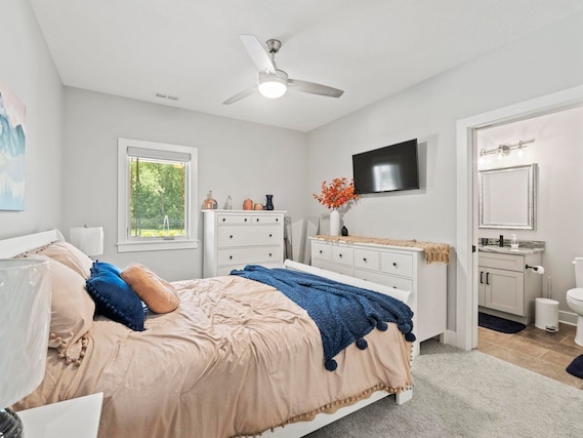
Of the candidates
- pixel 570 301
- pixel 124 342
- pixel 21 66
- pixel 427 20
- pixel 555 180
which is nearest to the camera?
pixel 124 342

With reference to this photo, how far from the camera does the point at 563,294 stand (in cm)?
357

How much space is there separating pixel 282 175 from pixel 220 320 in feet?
11.2

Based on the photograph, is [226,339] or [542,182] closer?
[226,339]

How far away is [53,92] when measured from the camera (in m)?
2.73

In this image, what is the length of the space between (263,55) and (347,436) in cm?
248

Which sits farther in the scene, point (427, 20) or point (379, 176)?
point (379, 176)

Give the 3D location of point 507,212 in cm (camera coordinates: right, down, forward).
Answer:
(293, -8, 414)

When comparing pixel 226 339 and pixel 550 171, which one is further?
pixel 550 171

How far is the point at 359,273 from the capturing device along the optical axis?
337cm

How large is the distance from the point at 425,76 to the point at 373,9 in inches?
50.8

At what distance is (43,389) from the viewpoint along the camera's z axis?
40.4 inches

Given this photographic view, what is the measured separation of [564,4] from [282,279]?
2831 millimetres

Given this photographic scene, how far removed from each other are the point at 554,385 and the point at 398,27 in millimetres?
2938

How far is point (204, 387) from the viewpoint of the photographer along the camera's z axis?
1.26 m

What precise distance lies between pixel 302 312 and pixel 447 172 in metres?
2.21

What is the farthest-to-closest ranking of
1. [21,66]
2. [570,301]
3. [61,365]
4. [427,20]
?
[570,301] → [427,20] → [21,66] → [61,365]

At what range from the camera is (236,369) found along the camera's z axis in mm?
1337

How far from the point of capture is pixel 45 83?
2.42 meters

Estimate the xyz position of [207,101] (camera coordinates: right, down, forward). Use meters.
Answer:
(-1.06, -1.48, 3.70)

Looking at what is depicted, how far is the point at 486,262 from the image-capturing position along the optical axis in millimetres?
3880

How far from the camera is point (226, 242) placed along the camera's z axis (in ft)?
12.7

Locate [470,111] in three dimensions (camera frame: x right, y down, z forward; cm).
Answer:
(168, -101, 286)
